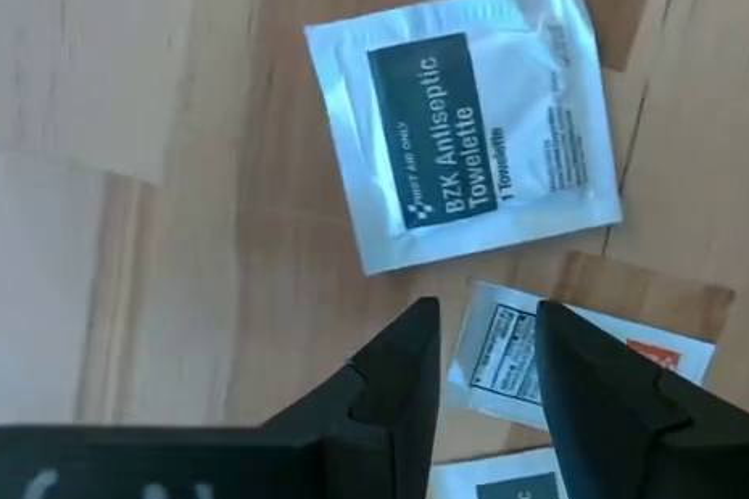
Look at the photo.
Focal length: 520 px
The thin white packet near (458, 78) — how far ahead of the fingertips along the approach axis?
1.7 cm.
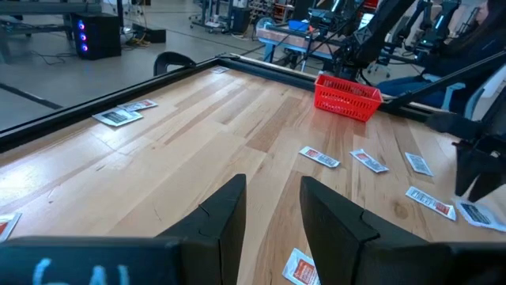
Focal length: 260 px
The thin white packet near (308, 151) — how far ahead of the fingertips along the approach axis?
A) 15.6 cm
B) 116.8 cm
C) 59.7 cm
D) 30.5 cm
D
